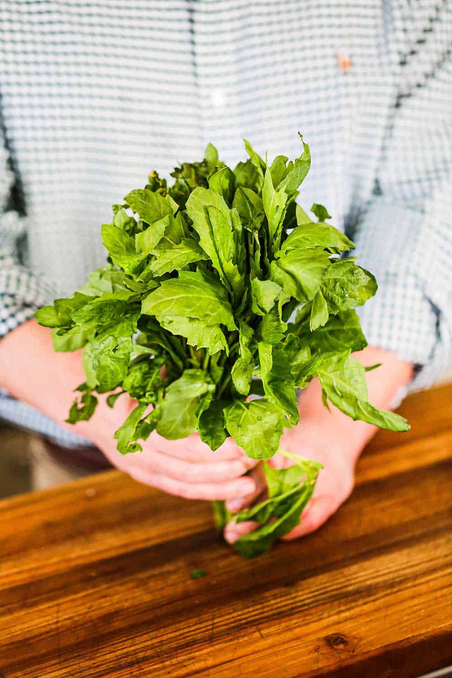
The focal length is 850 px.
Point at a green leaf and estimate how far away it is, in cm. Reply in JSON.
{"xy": [216, 235], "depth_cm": 59.9}
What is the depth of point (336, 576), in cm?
74.2
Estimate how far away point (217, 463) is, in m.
0.744
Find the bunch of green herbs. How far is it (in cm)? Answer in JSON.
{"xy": [222, 319], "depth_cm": 60.5}
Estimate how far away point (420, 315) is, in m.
0.908
